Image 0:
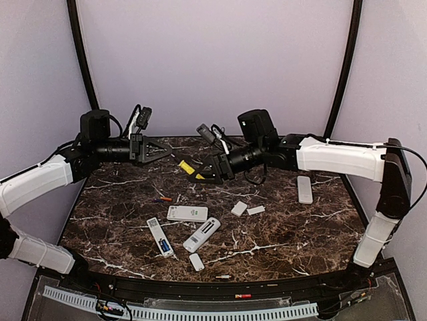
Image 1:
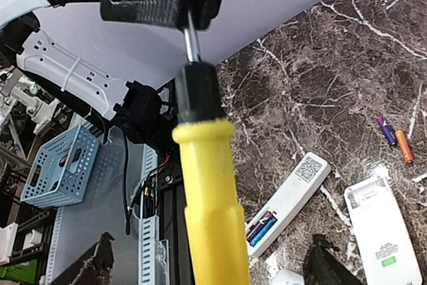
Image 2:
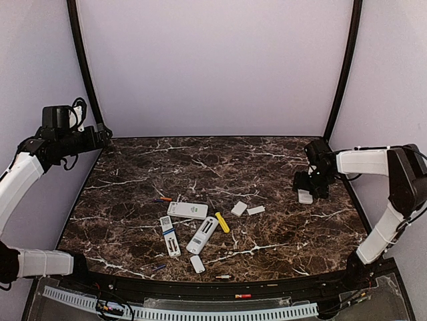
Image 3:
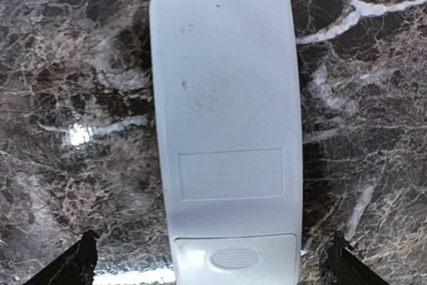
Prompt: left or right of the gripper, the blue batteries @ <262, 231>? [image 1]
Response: right

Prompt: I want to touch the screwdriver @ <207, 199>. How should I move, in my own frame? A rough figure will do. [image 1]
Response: left: 0 millimetres; up: 31 millimetres; back: 1 millimetre

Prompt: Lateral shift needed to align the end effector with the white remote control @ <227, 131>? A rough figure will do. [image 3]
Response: right: 7 millimetres

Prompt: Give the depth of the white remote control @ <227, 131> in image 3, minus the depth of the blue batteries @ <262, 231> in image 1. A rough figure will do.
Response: -223 millimetres

